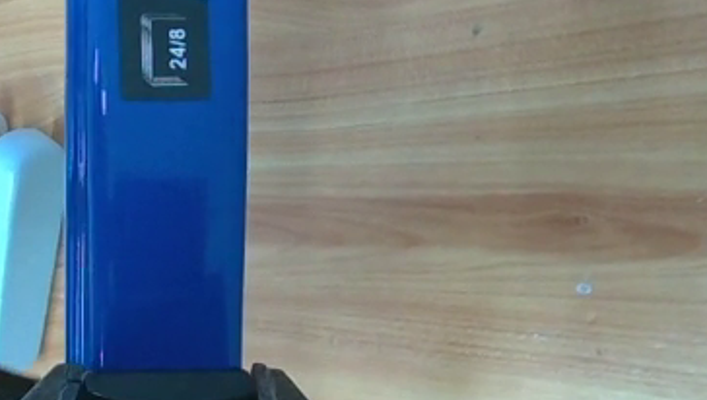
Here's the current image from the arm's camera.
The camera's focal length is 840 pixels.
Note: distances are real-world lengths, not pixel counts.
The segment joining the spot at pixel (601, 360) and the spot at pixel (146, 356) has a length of 11.8 cm.
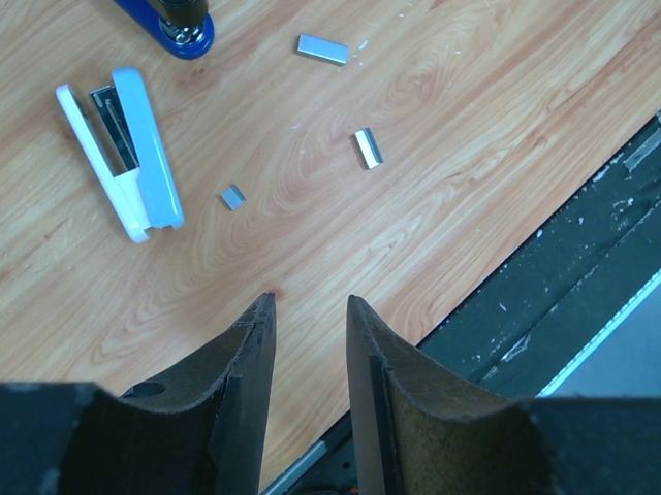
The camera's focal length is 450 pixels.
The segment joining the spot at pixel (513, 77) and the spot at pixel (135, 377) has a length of 37.7 cm.
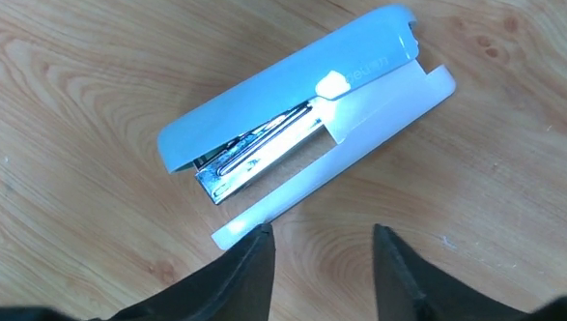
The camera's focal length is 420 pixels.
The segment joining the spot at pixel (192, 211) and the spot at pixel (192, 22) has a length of 8.0 cm.
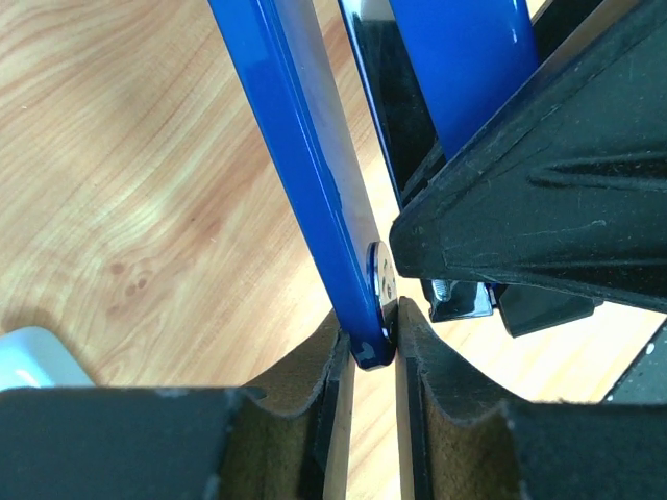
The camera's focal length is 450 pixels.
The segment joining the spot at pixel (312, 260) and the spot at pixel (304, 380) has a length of 13.6 cm.
